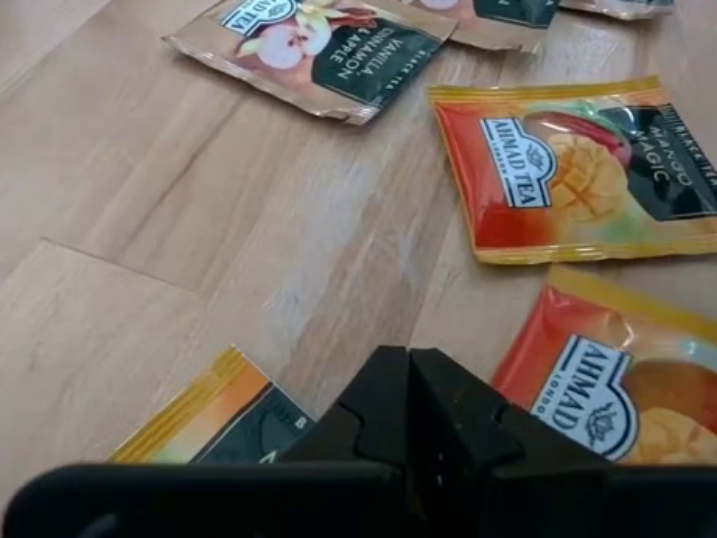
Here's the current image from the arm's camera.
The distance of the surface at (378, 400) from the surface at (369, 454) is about 0.7 inches.
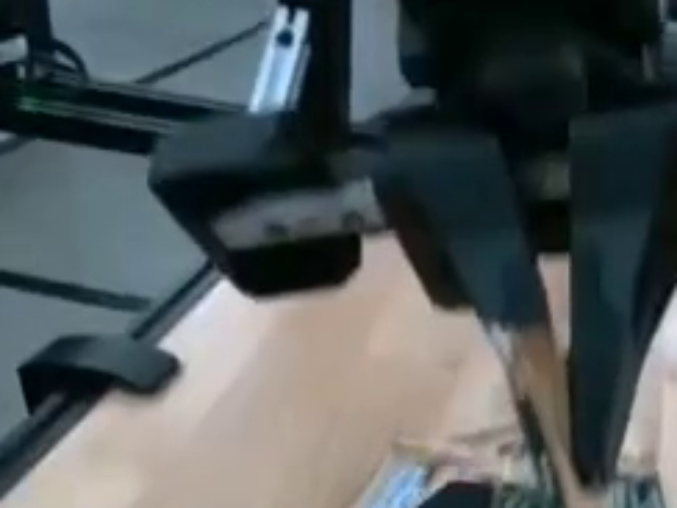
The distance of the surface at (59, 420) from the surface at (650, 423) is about 9.6 inches.
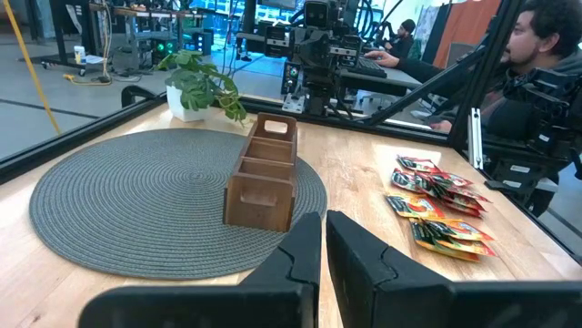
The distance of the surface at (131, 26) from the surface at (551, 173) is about 164.6 inches.
